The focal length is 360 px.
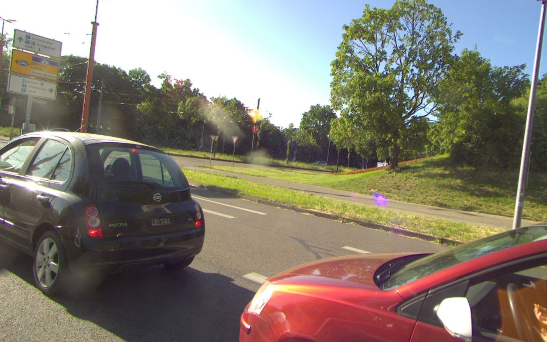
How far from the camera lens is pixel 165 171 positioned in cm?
436

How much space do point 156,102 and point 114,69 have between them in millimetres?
9619

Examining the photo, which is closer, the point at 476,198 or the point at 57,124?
the point at 476,198

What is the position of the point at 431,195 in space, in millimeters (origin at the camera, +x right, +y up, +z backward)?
(8062, -1175, -18022)

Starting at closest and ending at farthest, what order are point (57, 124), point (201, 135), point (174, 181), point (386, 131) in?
point (174, 181), point (386, 131), point (57, 124), point (201, 135)

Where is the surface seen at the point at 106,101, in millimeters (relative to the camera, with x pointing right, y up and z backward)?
(-28755, 11720, -65661)

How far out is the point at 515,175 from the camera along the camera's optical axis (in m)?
18.0

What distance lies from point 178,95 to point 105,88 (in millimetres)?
14504

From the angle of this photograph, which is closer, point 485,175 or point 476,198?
point 476,198

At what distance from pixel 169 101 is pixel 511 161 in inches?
2697

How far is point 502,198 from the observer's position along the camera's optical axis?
1589 centimetres

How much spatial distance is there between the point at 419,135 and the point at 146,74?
67.1 meters

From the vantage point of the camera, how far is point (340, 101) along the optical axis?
2131 centimetres

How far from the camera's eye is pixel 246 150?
8026 cm

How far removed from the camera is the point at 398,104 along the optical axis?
65.6ft

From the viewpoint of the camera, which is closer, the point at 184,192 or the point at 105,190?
the point at 105,190

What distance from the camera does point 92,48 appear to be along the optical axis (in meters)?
30.4

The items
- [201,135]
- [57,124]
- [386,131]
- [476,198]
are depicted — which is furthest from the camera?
[201,135]

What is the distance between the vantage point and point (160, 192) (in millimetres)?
4037

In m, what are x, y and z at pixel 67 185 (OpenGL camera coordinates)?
(-2.35, -0.16, -4.39)

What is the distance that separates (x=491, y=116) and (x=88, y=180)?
21072 millimetres

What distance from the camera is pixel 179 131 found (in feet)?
249

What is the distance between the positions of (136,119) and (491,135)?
67852mm
